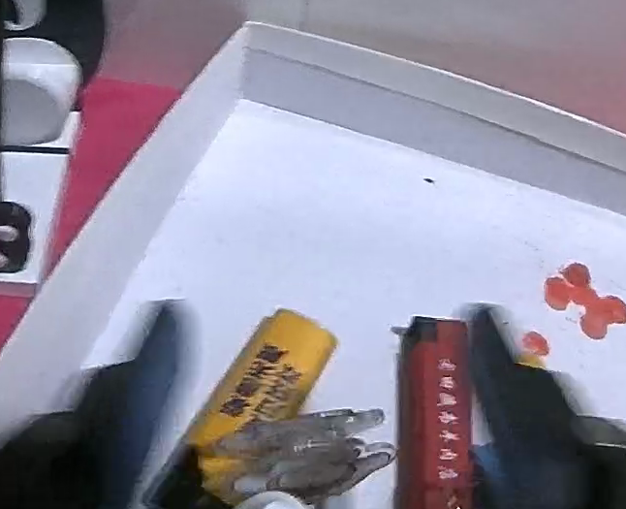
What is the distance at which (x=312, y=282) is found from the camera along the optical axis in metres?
0.220

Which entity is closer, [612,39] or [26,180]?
[26,180]

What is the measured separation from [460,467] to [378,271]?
0.278ft

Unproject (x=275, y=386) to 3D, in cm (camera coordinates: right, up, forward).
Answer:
(-1.1, -4.0, 17.7)

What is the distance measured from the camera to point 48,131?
0.222 metres

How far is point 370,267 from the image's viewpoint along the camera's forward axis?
0.747 feet

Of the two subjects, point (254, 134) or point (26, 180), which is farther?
point (254, 134)

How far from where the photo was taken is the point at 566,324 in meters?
0.222

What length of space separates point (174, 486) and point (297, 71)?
181mm

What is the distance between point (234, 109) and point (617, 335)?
0.195 meters

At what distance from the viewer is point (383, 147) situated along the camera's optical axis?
0.269 metres

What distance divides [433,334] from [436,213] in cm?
7.0

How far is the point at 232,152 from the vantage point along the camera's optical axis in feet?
0.831

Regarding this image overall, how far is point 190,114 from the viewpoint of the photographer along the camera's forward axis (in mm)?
220

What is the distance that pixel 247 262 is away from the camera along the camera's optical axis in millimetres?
221

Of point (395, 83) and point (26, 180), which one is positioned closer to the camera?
point (26, 180)

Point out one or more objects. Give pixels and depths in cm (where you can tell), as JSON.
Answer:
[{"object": "white tray", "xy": [483, 113], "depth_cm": 25.2}, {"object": "clear hair clip", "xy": [310, 442]}]

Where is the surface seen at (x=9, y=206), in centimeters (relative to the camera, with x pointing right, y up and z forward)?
(-9.5, 1.3, 17.0)
